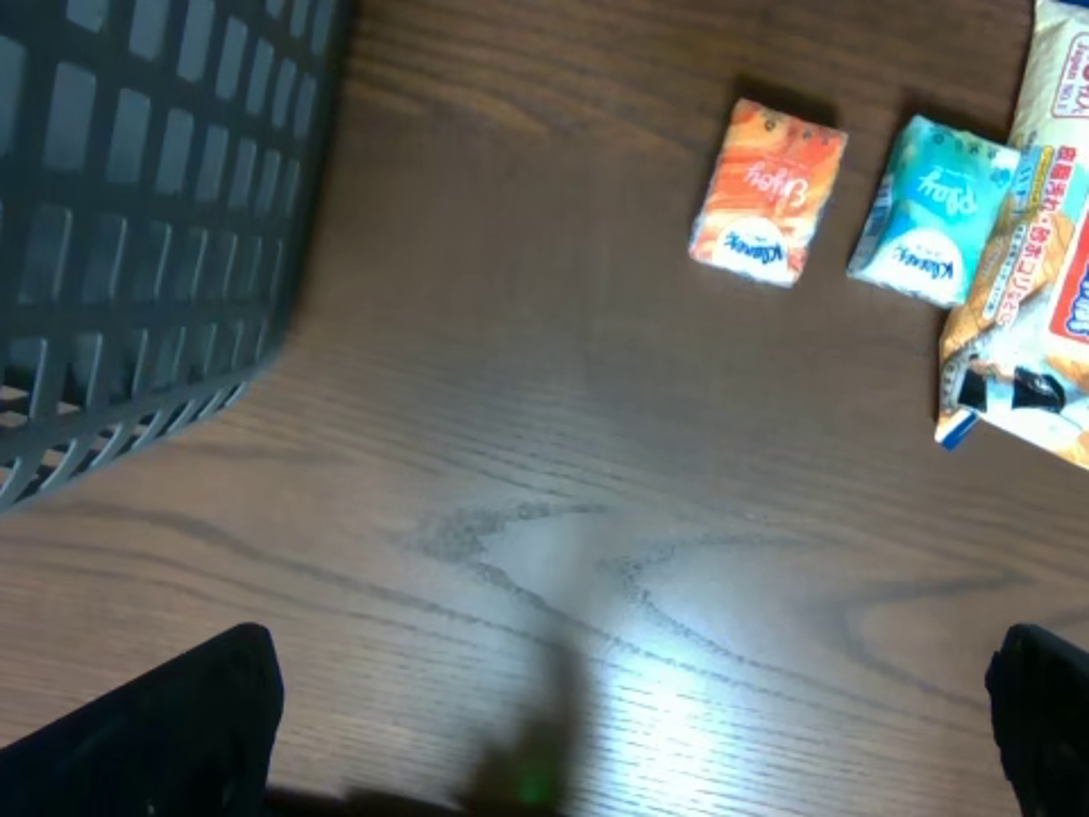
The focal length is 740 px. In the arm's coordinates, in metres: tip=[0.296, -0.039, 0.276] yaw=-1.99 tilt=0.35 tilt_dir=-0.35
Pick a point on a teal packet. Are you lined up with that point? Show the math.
Teal packet: at (951, 171)
Where the gripper would land: (641, 416)
Error right in the picture ~ 0.137 m
Error up in the picture ~ 0.116 m
Picture right, in the arm's axes = (cos(yaw), sin(yaw)) = (cos(-1.99), sin(-1.99)) = (-0.407, -0.913)
Picture up, in the arm's axes = (-sin(yaw), cos(yaw)) = (0.913, -0.407)
Move = error right * picture right + error up * picture up = 0.137 * (-0.407, -0.913) + 0.116 * (0.913, -0.407) = (0.050, -0.172) m
Goal = tip + move = (0.296, -0.039) + (0.050, -0.172) = (0.346, -0.211) m
Length of the move = sqrt(0.050**2 + (-0.172)**2) = 0.179 m
Lined up (within 0.02 m)? 0.179 >= 0.02, so no
